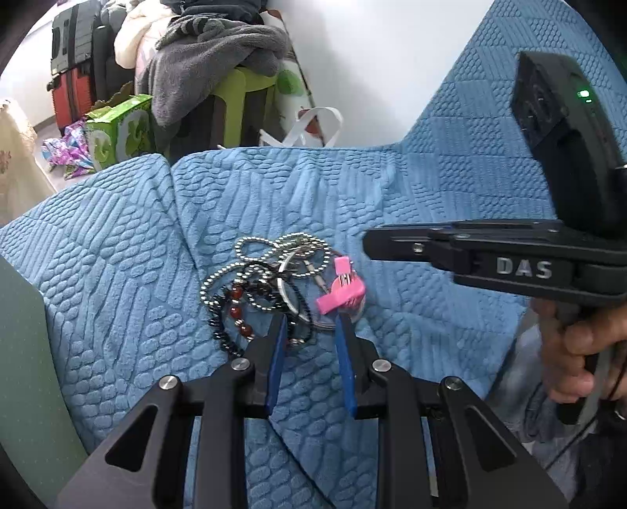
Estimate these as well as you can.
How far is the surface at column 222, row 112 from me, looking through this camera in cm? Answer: 44.3 cm from the camera.
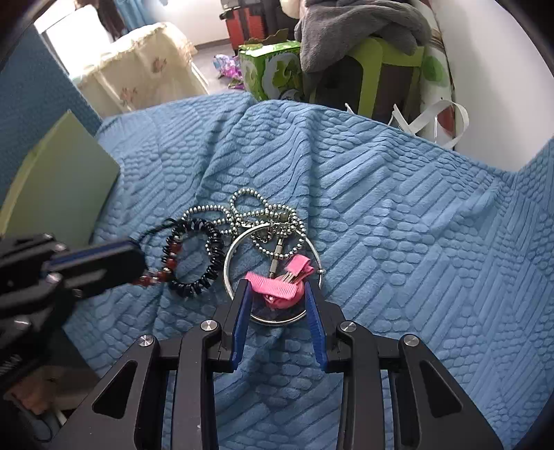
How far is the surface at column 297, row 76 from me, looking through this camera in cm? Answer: 54.2 cm from the camera.
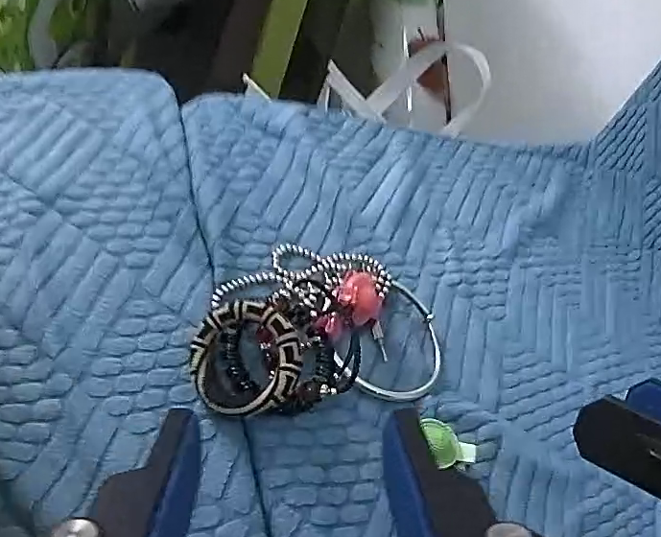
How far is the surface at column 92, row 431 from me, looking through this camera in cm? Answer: 20.7 cm from the camera.
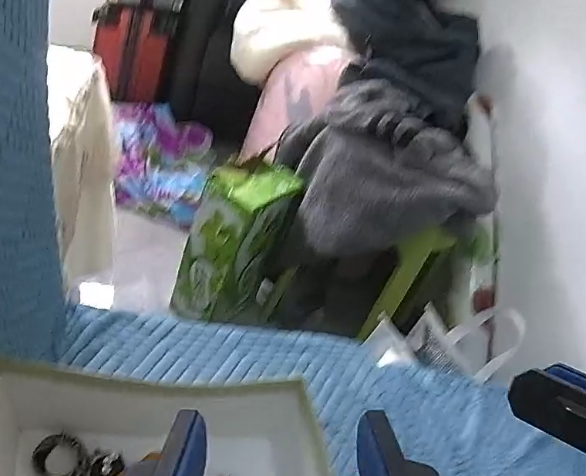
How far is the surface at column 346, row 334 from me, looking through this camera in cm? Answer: 112.3 cm from the camera.
